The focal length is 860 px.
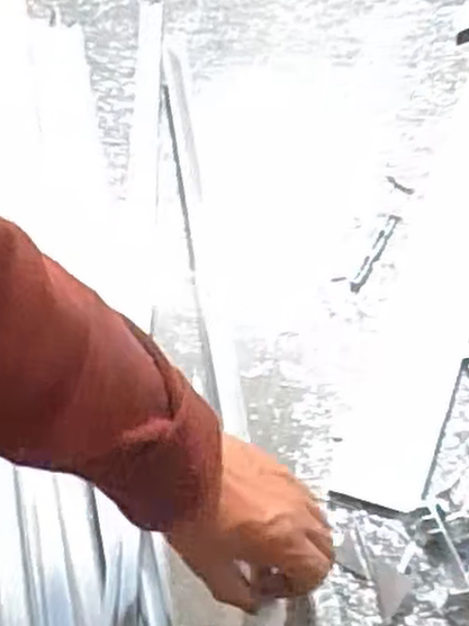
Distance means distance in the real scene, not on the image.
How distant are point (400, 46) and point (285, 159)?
0.175 metres

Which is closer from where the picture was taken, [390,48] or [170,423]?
[170,423]

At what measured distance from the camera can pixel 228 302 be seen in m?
0.719

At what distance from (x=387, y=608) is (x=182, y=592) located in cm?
14.5

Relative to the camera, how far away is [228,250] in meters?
0.744

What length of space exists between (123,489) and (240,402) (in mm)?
228

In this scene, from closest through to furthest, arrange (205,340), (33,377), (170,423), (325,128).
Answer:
(33,377) < (170,423) < (205,340) < (325,128)

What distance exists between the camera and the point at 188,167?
2.641 feet

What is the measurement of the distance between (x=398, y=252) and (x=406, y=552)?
0.263 meters

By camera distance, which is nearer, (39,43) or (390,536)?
(390,536)

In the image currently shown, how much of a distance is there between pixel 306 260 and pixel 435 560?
277 millimetres

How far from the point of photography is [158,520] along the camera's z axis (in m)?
0.468

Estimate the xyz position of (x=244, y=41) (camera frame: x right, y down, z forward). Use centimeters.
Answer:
(1.1, -26.7, 88.6)

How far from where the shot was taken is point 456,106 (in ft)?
2.610

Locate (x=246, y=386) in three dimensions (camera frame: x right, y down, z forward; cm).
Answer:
(1.0, 5.8, 67.5)

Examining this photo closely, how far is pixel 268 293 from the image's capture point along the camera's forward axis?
71.8cm

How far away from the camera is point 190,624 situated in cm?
58.3

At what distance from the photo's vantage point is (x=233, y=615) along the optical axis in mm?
579

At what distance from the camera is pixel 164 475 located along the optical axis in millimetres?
450

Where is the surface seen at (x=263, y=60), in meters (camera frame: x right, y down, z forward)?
(0.030, -0.244, 0.867)

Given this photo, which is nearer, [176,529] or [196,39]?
[176,529]

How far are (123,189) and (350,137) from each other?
0.698 ft

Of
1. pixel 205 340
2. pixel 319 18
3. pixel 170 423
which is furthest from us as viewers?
pixel 319 18
